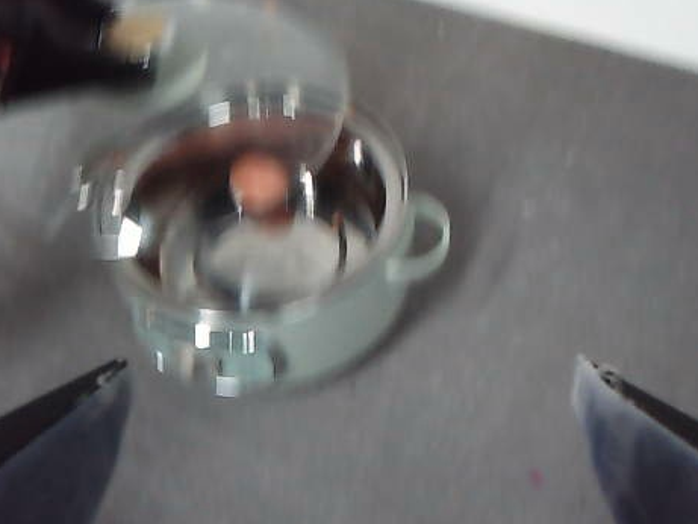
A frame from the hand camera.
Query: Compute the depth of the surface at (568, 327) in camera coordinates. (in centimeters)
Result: 58.6 cm
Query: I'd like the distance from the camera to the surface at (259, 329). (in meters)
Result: 0.466 m
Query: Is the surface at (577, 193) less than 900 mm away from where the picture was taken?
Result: Yes
